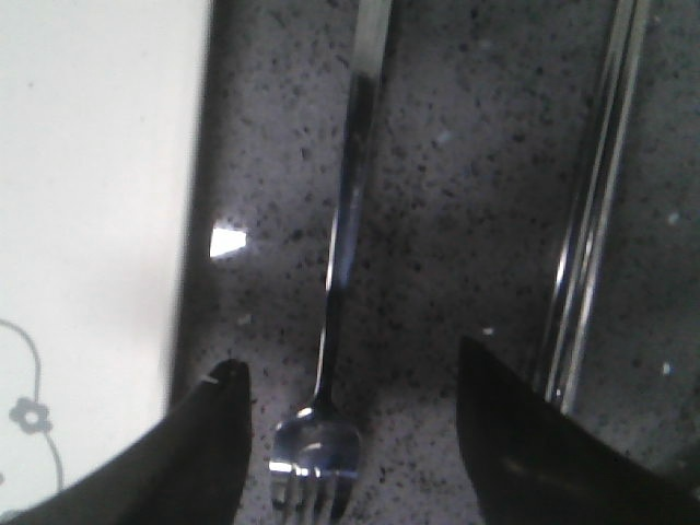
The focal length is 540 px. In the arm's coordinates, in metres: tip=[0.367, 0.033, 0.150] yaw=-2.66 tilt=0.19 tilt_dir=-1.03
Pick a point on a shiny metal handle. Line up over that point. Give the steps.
Shiny metal handle: pixel (348, 219)
Going straight down, the gripper lands at: (360, 339)
Offset right in the image ≈ -0.002 m
Offset up in the image ≈ 0.035 m
Image right, in the arm's axes = (cos(yaw), sin(yaw)) = (cos(-2.66), sin(-2.66)) = (-0.886, -0.463)
Image up, in the arm's axes = (-sin(yaw), cos(yaw)) = (0.463, -0.886)
Move = offset right · image right + offset up · image up = -0.002 · (-0.886, -0.463) + 0.035 · (0.463, -0.886) = (0.018, -0.030) m
Target = tip + move = (0.367, 0.033) + (0.018, -0.030) = (0.385, 0.003) m
Distance to move = √(0.018² + (-0.030)²) = 0.035 m
Lined up before moving (within 0.02 m)? 0.035 ≥ 0.02, so no
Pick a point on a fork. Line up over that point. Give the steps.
Fork: pixel (314, 458)
Going straight down, the gripper lands at: (360, 339)
Offset right in the image ≈ -0.014 m
Offset up in the image ≈ -0.036 m
Image right, in the arm's axes = (cos(yaw), sin(yaw)) = (cos(-2.66), sin(-2.66)) = (-0.886, -0.463)
Image up, in the arm's axes = (-sin(yaw), cos(yaw)) = (0.463, -0.886)
Move = offset right · image right + offset up · image up = -0.014 · (-0.886, -0.463) + (-0.036) · (0.463, -0.886) = (-0.004, 0.038) m
Target = tip + move = (0.367, 0.033) + (-0.004, 0.038) = (0.363, 0.071) m
Distance to move = √((-0.004)² + 0.038²) = 0.038 m
Lined up before moving (within 0.02 m)? 0.038 ≥ 0.02, so no
